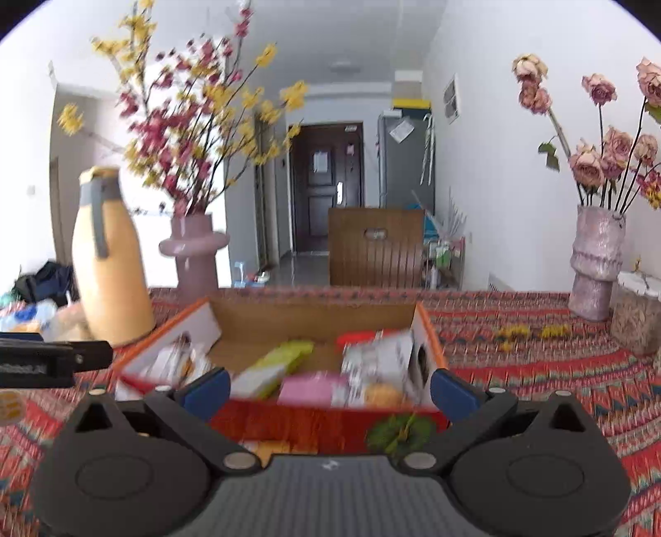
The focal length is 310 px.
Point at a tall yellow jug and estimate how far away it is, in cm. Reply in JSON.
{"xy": [109, 264], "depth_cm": 40.6}
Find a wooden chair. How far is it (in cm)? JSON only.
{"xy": [376, 248], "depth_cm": 123.1}
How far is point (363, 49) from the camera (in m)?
2.500
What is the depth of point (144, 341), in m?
0.313
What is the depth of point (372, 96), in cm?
392.0
